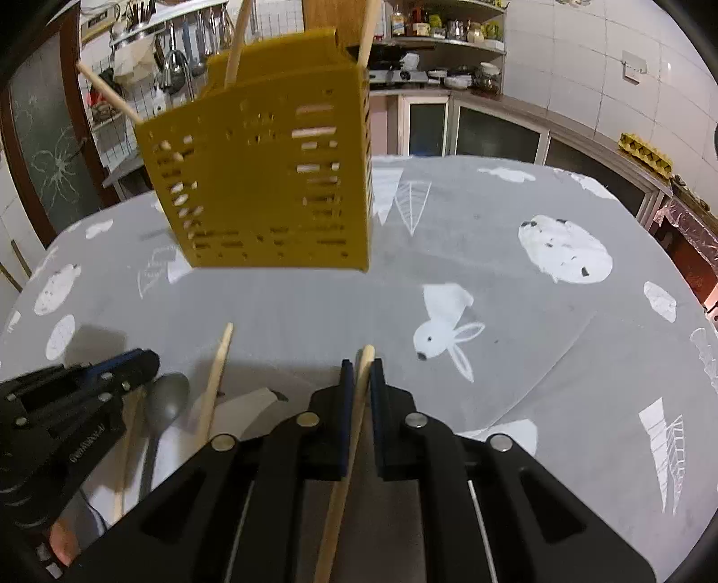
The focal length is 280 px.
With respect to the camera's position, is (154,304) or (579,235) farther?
(579,235)

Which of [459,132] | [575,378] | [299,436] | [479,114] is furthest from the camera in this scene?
[459,132]

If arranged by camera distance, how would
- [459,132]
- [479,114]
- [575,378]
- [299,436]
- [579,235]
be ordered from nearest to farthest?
[299,436]
[575,378]
[579,235]
[479,114]
[459,132]

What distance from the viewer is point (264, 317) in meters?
0.164

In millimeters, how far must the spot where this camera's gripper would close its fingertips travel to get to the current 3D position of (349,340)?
26

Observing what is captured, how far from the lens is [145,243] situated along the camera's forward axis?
23.1 cm

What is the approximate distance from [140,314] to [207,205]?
105 mm

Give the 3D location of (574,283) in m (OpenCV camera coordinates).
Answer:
(0.167, -0.009, 0.168)

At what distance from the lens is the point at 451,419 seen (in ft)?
0.385

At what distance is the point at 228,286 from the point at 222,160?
3.52 inches

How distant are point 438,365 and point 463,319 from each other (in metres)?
0.035

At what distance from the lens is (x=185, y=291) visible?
18.2 cm

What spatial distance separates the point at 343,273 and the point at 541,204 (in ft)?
0.754

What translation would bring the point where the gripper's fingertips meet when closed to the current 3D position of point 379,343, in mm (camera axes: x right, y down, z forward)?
(9, -10, 20)

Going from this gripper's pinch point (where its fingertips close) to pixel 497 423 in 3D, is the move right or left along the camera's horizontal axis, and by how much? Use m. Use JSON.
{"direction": "right", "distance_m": 0.066}

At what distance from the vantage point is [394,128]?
1102 mm

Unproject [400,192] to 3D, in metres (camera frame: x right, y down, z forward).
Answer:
(0.038, -0.098, 0.252)

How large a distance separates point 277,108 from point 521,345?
18.6cm

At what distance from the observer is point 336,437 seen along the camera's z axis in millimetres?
69

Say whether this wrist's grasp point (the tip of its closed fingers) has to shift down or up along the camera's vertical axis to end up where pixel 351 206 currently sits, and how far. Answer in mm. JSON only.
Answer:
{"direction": "up", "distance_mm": 88}

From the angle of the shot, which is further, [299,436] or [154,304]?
[154,304]

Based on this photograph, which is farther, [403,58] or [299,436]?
[403,58]

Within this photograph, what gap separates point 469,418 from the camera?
0.117 metres

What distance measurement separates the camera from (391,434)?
2.80 inches

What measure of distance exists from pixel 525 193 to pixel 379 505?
0.312 metres

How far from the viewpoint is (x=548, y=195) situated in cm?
25.7

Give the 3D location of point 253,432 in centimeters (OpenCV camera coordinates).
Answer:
(-5.2, 6.8, 11.6)
